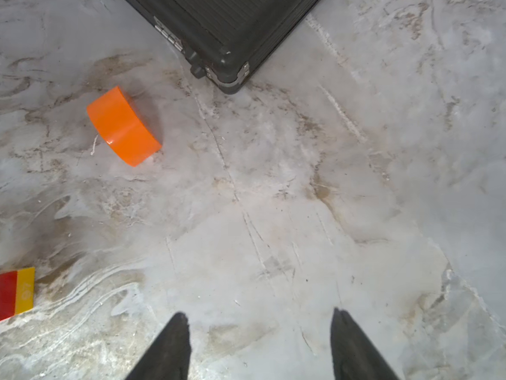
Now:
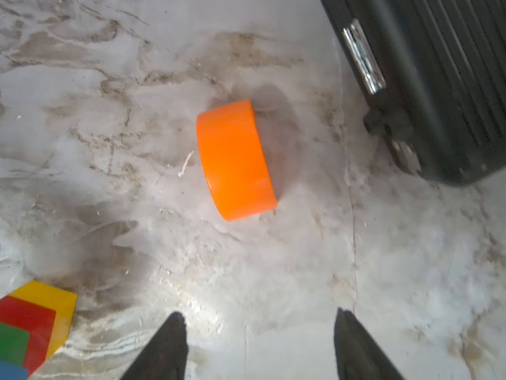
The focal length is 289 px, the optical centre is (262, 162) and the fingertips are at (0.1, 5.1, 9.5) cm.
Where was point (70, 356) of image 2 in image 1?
[38, 320]
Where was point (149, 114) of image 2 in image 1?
[62, 123]
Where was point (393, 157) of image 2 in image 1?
[219, 89]
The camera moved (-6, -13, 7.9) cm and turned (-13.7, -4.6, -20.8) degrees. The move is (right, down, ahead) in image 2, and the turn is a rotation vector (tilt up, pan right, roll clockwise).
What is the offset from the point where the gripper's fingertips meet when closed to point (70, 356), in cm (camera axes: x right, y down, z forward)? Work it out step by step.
Match in image 1: (38, 320)
Lens distortion: small
Without the rotation = (38, 320) rotated by (13.7, 4.6, 20.8) degrees = (60, 162)
Parallax in y = 162 - 356 = -194 px
Pixels from centre = 162 - 162 = 0 px
Depth = (focal length * move down - pixels from centre * move ahead) / parallax = (289 * (-13) - 0 * 7.9) / (-194) = (-3757 - 0) / (-194) = -3757 / (-194) = 19.4 cm
Right of the camera ~ -12.9 cm
Down from the camera ~ 12.2 cm
From the fingertips = (right, down, depth) - fingertips = (-12.9, 12.2, 19.4) - (0.1, 5.1, 9.5) = (-13.0, 7.1, 9.9) cm
Would closing now pinch that exact spot? no
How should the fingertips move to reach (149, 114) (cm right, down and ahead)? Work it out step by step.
Match in image 1: (62, 123)
Lens distortion: small
Without the rotation = (62, 123) rotated by (13.7, 4.6, 20.8) degrees = (118, -15)
Parallax in y = -15 - 114 = -129 px
Pixels from centre = -15 - 162 = -177 px
Depth = (focal length * move down - pixels from centre * move ahead) / parallax = (289 * (-13) - (-177) * 7.9) / (-129) = (-3757 - (-1398.3)) / (-129) = -2358.7 / (-129) = 18.3 cm
Right of the camera ~ -7.2 cm
Down from the camera ~ -2.8 cm
From the fingertips = (right, down, depth) - fingertips = (-7.2, -2.8, 18.3) - (0.1, 5.1, 9.5) = (-7.3, -7.9, 8.8) cm
Would closing now pinch that exact spot? no
